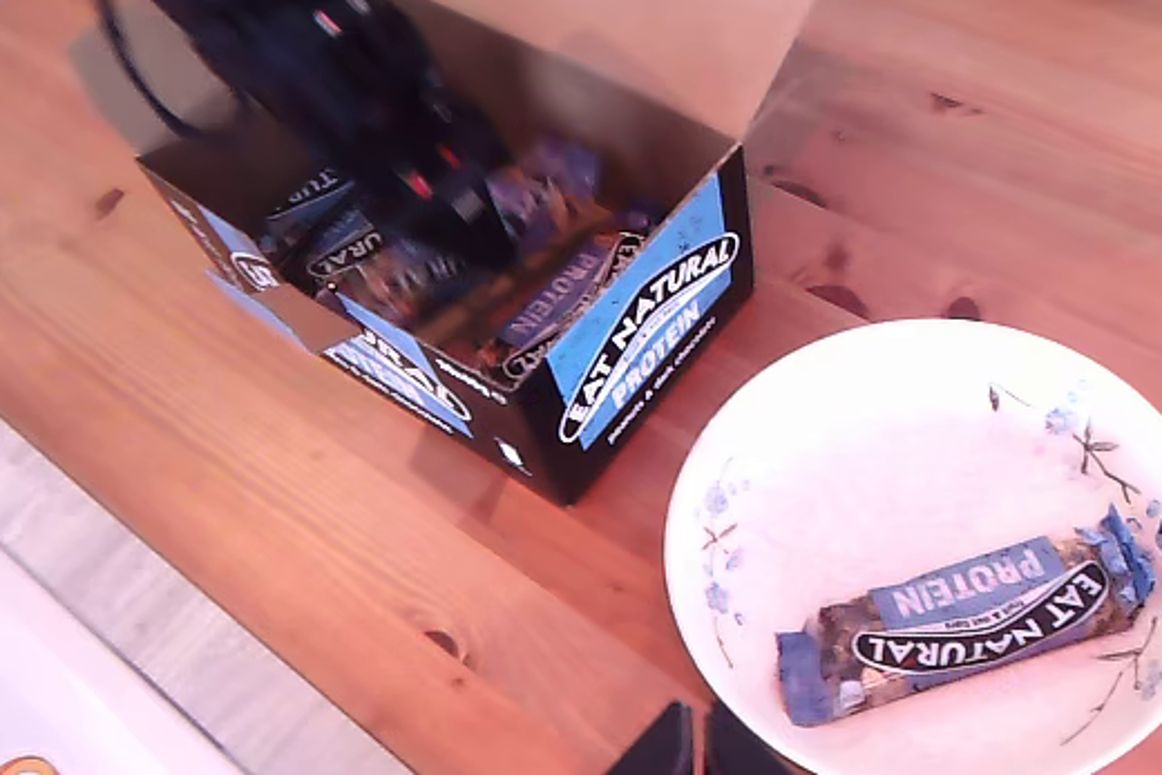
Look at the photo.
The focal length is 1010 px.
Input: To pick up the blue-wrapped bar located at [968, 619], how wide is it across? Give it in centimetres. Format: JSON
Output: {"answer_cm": 3.9}
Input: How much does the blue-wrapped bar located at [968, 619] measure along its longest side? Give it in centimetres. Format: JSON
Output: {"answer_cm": 13.5}
